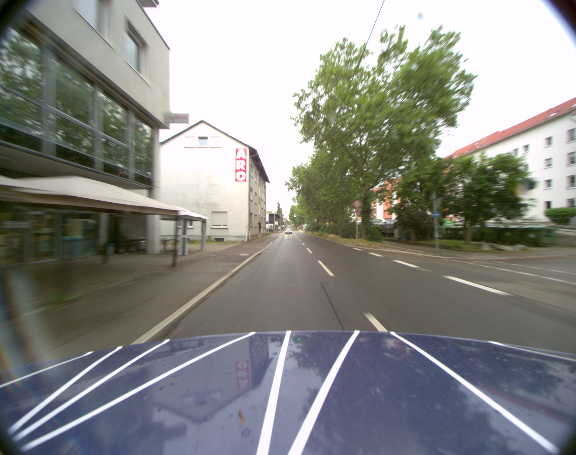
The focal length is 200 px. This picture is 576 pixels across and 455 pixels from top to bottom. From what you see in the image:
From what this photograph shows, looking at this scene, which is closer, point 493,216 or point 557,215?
point 493,216

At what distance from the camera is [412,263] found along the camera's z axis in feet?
29.6

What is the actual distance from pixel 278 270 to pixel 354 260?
4097 millimetres

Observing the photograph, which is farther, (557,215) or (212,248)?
(557,215)

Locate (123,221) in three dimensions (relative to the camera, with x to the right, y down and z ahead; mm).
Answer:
(-8951, -468, 10950)

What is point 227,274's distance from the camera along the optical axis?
23.6ft

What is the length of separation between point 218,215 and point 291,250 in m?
10.9

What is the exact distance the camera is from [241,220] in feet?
72.0

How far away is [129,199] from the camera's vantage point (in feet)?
20.1

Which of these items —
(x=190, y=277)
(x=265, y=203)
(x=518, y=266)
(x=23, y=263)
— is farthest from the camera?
(x=265, y=203)

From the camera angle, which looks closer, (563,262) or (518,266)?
(518,266)

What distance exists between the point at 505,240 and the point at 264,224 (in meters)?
28.7

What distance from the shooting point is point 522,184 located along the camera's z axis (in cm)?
1205

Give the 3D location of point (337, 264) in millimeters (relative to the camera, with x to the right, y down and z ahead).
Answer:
(2145, 1542, 8966)

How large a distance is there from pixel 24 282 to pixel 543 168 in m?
45.7

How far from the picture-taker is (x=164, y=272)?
724 centimetres

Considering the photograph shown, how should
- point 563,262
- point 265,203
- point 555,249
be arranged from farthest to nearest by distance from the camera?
point 265,203
point 555,249
point 563,262

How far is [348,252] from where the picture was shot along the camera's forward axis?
1295 centimetres

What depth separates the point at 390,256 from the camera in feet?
37.6

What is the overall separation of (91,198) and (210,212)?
58.1 feet

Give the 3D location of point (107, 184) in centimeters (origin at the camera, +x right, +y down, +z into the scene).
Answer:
(-768, -191, 853)

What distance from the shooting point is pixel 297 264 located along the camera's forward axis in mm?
9346

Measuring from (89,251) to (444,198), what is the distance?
2156 cm
